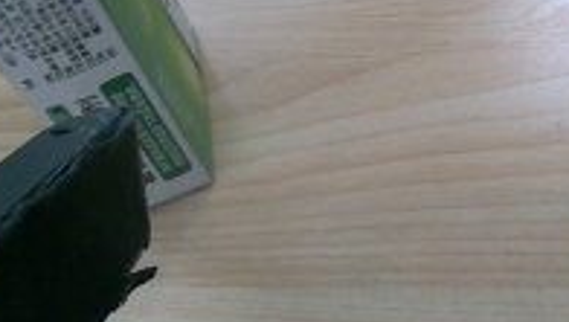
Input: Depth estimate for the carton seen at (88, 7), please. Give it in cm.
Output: Maybe 14.6 cm.
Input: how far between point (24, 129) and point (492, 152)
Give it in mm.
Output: ~161 mm
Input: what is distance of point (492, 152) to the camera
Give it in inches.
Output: Maybe 6.3 in.
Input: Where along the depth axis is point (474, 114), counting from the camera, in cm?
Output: Maybe 17.0 cm.
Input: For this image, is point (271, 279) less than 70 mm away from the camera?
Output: no
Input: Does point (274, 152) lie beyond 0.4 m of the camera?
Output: no
